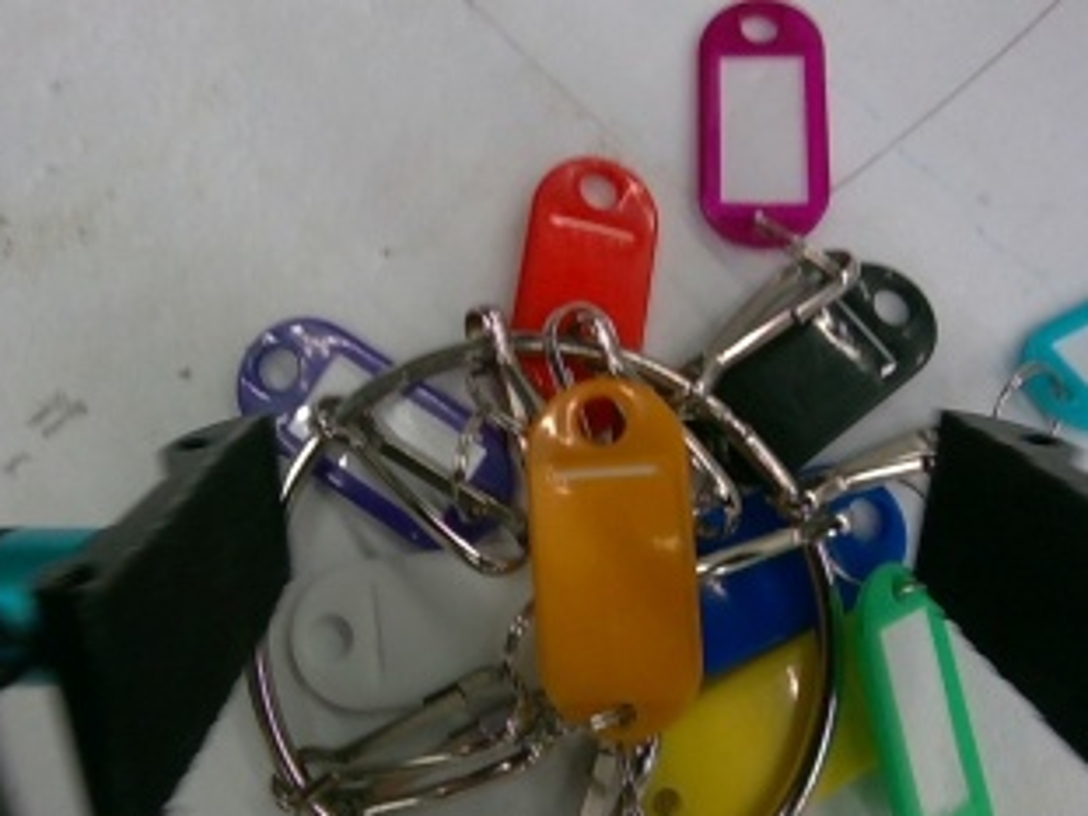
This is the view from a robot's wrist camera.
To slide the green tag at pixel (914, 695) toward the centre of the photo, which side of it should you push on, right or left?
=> Right
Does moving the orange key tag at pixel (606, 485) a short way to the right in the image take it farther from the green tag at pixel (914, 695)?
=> No
